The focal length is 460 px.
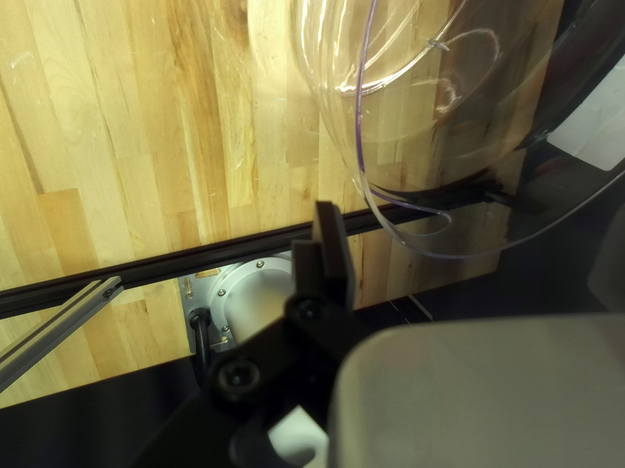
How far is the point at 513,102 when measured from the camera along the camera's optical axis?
578mm

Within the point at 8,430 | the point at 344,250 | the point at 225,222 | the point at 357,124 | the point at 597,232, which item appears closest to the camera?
the point at 344,250

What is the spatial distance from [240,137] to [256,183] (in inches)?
2.20

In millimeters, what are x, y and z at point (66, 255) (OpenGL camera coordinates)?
(-246, -21, -441)

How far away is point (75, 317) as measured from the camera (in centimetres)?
40.7

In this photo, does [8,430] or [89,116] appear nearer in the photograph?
[89,116]

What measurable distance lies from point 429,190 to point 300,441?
35.4 cm

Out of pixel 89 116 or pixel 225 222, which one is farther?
pixel 225 222

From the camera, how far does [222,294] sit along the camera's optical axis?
51.1cm

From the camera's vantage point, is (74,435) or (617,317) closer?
(617,317)

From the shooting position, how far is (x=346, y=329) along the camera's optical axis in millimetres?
97

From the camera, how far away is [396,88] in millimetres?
501

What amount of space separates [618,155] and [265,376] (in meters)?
0.359

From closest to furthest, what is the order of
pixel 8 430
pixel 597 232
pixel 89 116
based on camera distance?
pixel 597 232
pixel 89 116
pixel 8 430

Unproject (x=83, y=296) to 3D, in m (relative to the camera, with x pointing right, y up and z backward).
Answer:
(-0.220, -0.060, -0.426)

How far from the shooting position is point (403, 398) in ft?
0.225

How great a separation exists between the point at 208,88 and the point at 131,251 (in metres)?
0.186

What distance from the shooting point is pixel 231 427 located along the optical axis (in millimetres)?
85

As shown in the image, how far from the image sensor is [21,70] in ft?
1.154

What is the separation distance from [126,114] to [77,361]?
294mm

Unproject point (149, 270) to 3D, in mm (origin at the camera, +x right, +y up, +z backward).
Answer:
(-173, -39, -476)

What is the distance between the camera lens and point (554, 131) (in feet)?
1.261

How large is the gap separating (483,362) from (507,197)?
59.9cm
